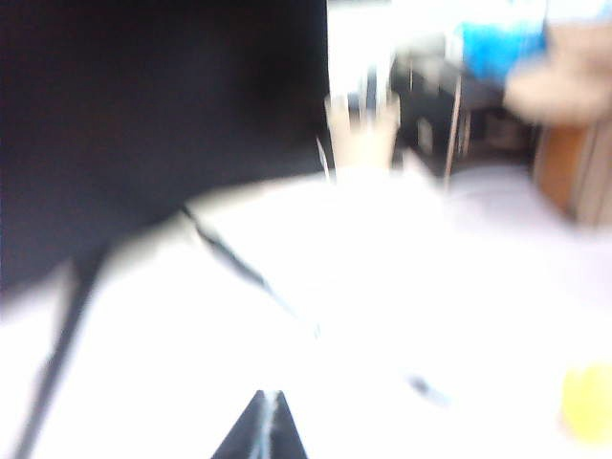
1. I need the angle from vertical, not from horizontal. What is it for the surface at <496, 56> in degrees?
Around 1°
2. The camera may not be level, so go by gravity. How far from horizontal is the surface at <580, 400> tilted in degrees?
Around 77°
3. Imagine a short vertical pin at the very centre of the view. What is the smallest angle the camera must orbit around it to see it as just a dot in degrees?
Around 56°
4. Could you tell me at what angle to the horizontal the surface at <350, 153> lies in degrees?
Around 81°
